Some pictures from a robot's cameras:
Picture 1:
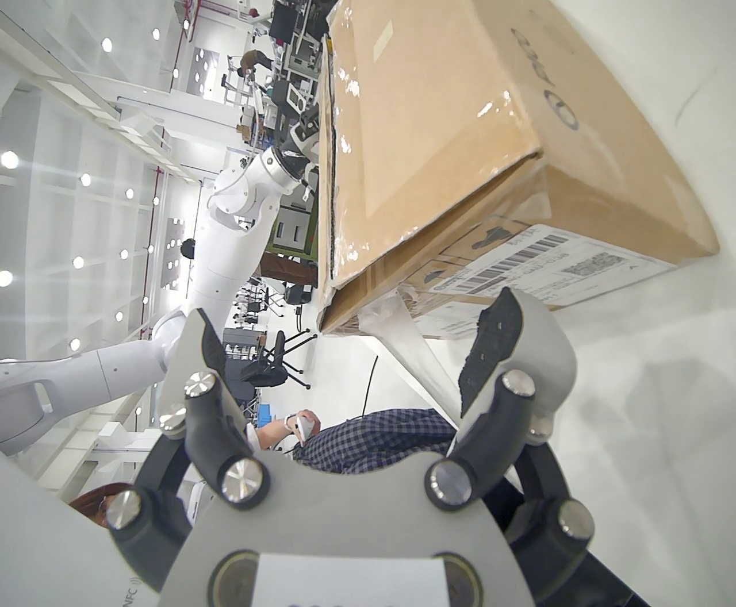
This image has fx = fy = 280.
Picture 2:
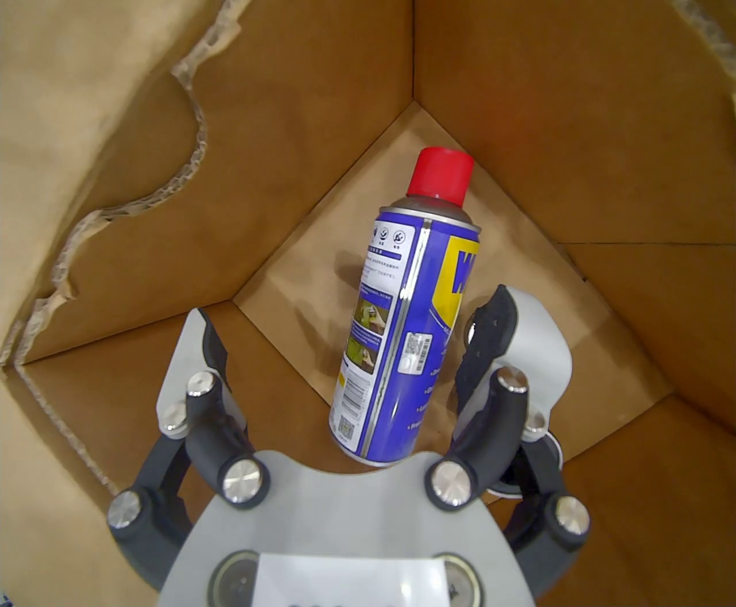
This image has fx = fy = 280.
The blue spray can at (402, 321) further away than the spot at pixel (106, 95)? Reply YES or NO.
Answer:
YES.
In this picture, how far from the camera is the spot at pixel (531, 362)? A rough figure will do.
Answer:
8 centimeters.
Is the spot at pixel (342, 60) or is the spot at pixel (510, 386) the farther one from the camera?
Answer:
The spot at pixel (342, 60).
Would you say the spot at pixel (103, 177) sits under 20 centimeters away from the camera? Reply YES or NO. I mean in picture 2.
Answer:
YES.
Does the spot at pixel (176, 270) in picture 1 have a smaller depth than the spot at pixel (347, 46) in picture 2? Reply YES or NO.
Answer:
NO.
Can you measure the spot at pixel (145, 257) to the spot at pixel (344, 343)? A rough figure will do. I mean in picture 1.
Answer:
565 centimeters.
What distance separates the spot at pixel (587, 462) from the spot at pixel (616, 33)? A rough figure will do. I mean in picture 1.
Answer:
32 centimeters.
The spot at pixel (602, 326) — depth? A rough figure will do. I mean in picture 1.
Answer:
18 centimeters.
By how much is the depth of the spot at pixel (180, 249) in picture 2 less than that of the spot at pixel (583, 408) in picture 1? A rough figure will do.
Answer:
6 centimeters.
